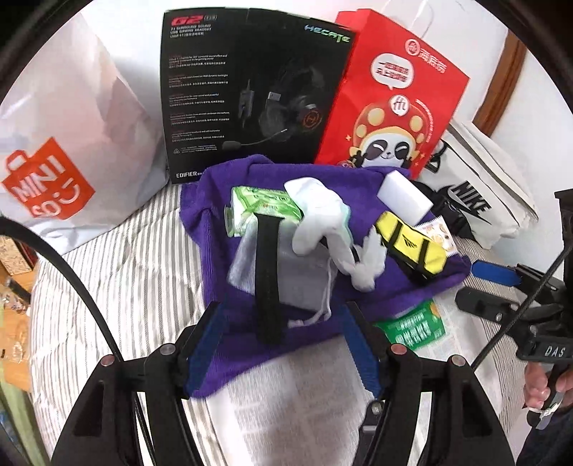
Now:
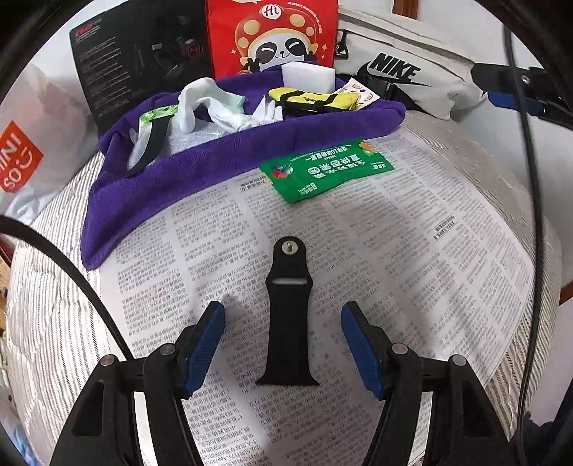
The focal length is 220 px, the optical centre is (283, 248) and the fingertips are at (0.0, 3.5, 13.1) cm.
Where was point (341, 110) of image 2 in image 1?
[432, 275]
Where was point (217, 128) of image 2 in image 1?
[329, 260]
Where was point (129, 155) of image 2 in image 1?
[229, 259]
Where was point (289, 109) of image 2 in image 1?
[391, 253]
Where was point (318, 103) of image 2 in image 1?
[415, 254]
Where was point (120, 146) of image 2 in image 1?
[213, 234]
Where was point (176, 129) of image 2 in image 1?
[284, 241]
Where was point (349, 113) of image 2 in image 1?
[435, 276]
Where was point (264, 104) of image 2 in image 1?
[372, 241]
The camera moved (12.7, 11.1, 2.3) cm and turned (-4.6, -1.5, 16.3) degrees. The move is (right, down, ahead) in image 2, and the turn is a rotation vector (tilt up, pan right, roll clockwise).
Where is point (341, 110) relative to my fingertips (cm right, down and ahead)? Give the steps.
Same point in image 1: (432, 275)
Lens distortion: too large to triangulate
Estimated depth ≈ 19.9 cm
Right of the camera ≈ 6.4 cm
Down from the camera ≈ -15.1 cm
From the fingertips = (right, down, depth) - fingertips = (6.4, -15.1, 19.9) - (0.0, 3.5, 13.1) = (6.4, -18.6, 6.8) cm
Is that point where the fingertips would close? no
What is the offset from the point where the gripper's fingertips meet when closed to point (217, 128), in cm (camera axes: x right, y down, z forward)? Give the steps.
Same point in image 1: (329, 260)
Lens distortion: too large to triangulate
Estimated depth ≈ 20.4 cm
Right of the camera ≈ -7.0 cm
Down from the camera ≈ -12.9 cm
From the fingertips = (right, down, depth) - fingertips = (-7.0, -12.9, 20.4) - (0.0, 3.5, 13.1) = (-7.0, -16.4, 7.3) cm
Is that point where the fingertips would close? no
